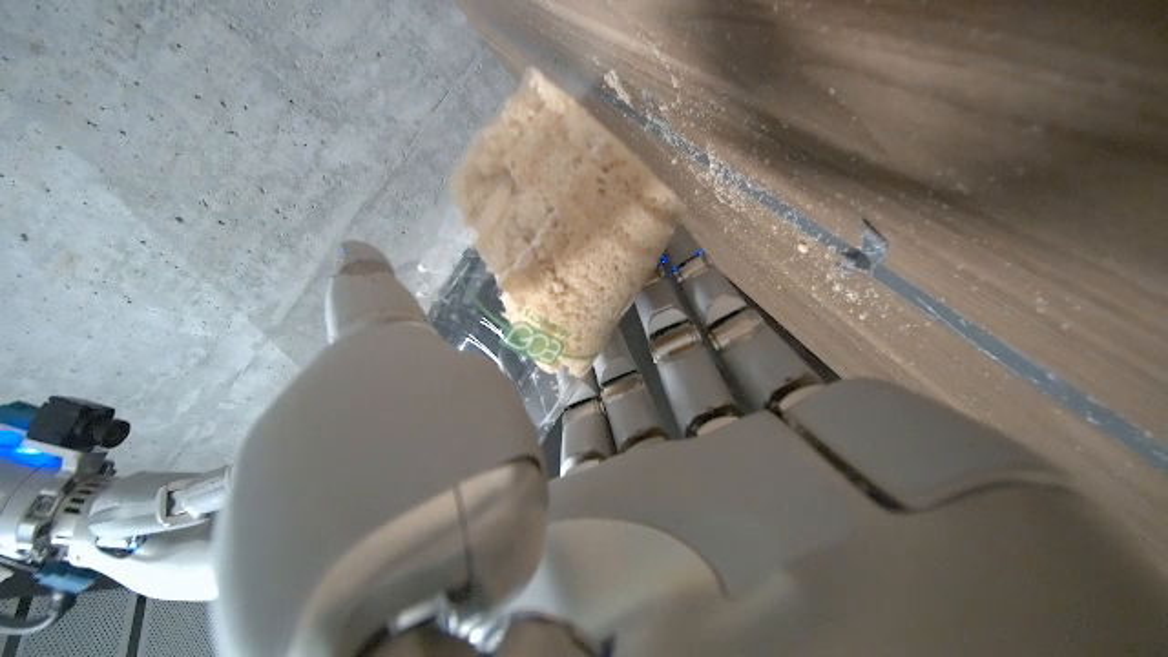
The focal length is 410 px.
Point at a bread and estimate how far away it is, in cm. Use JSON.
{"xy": [555, 230], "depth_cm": 11.7}
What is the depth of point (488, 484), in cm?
4.7
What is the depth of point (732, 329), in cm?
10.8
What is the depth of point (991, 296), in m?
0.142
